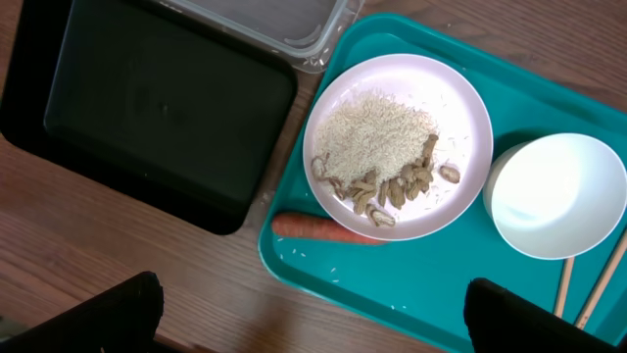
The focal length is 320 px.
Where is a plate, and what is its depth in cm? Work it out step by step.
Position in the image: (409, 77)
Edge pixels: (330, 214), (465, 79)
Apparent size = √((465 - 330)² + (214 - 79)²) = 191 px
Real size ≈ 18.6 cm
Depth = focal length · real size / apparent size = 320 · 18.6 / 191 = 31.2 cm
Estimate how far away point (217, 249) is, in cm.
37.4
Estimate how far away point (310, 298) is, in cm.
37.9
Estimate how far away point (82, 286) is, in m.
0.394
